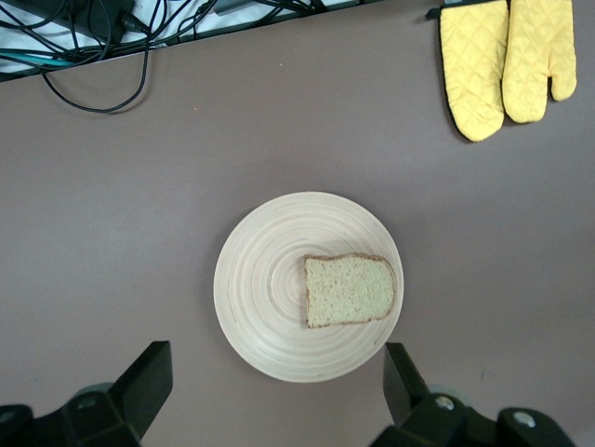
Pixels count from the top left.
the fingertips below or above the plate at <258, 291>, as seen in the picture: below
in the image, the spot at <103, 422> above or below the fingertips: below
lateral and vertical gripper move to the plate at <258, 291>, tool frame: 6 cm left, 8 cm down
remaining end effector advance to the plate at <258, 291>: 41 cm
